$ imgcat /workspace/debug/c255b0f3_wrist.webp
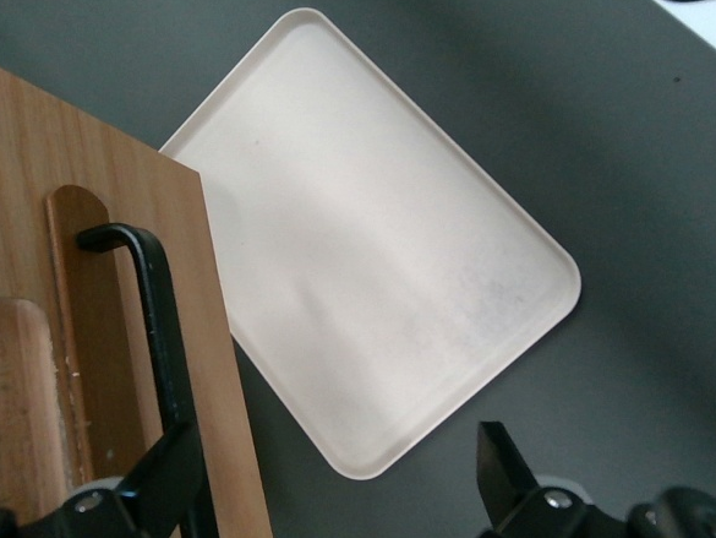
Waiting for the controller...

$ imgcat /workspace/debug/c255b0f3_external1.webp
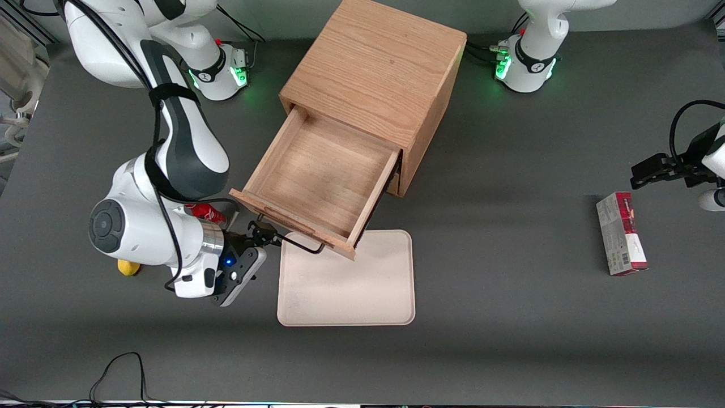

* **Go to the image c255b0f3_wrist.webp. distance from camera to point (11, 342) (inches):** 6.0
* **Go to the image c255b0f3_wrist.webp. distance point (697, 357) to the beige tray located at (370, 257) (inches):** 10.5
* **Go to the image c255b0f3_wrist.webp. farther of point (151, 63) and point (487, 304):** point (151, 63)
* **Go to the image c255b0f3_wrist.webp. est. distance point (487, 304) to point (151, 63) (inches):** 17.0
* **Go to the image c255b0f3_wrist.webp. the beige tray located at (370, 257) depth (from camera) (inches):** 16.8
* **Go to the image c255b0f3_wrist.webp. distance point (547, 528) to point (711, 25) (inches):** 17.2
